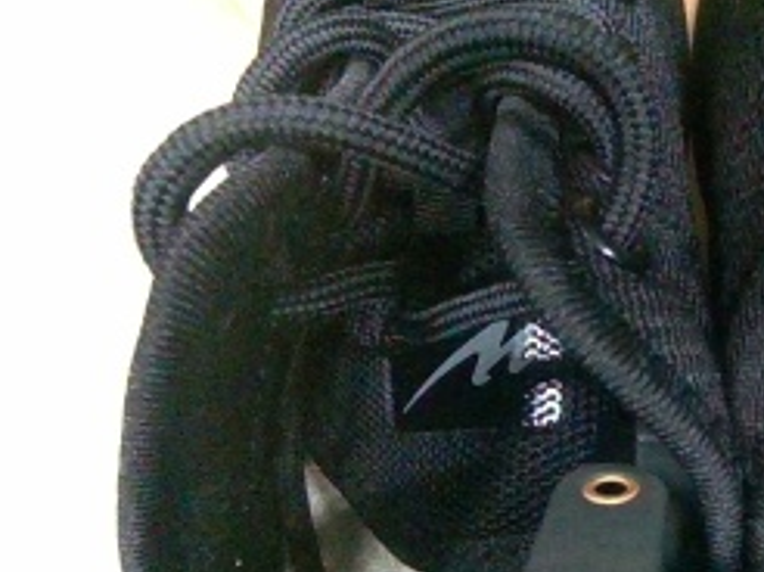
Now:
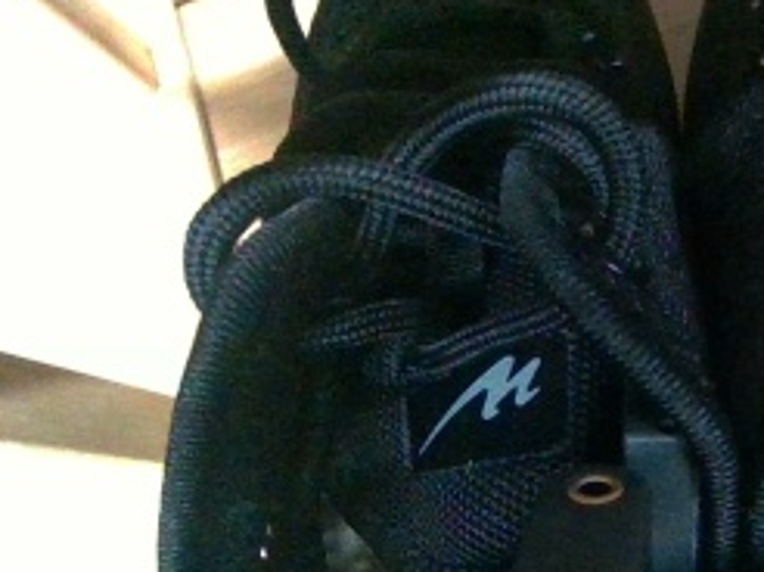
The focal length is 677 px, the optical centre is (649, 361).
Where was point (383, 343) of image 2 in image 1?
moved
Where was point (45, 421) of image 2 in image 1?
out of view
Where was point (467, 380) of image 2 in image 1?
moved
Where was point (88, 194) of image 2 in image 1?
out of view
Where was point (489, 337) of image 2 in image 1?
moved
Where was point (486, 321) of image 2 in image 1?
moved
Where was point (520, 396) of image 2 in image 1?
moved
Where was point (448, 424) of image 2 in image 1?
moved
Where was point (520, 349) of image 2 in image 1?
moved
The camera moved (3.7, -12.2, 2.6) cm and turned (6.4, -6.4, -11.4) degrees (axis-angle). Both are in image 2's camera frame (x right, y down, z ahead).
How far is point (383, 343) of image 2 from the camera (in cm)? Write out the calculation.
Match in image 1: it moved, so can't triangulate
Depth by eye ≈ 9.2 cm
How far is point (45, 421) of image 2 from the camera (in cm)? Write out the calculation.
Match in image 1: out of view, so can't triangulate
Depth by eye ≈ 12.8 cm
